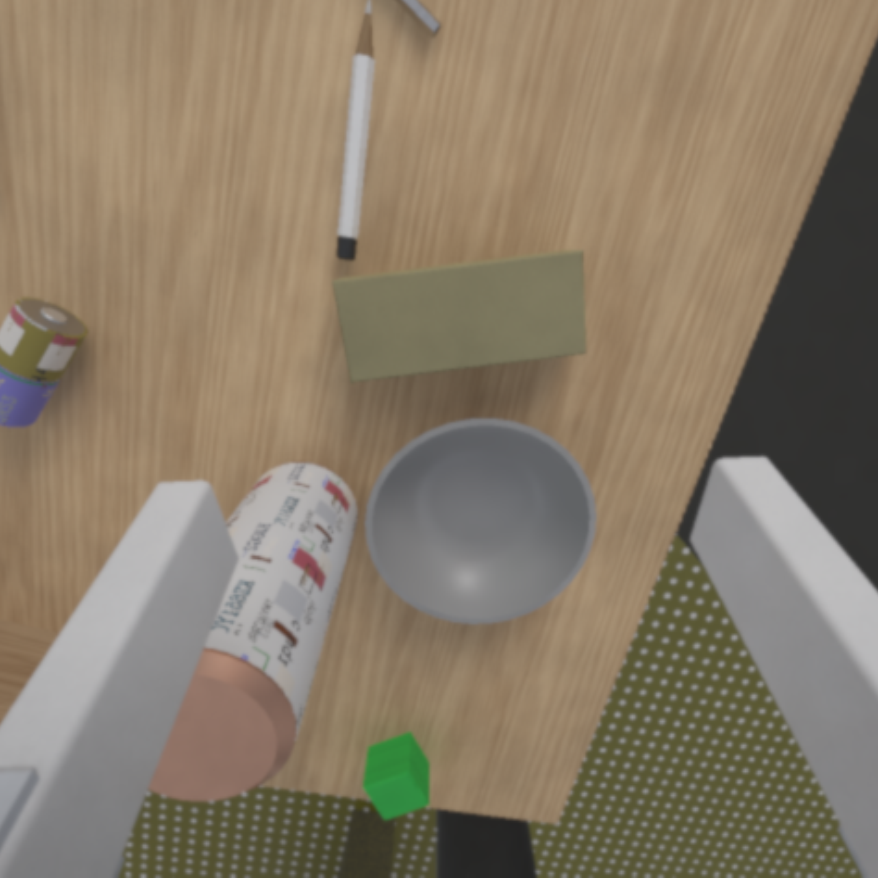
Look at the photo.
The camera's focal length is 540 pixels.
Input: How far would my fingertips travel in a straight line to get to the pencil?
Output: 16.8cm
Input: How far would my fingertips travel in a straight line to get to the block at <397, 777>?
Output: 25.6cm
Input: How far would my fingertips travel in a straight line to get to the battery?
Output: 21.0cm
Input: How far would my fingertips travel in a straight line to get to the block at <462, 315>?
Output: 12.4cm
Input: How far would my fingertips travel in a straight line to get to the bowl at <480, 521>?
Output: 16.5cm
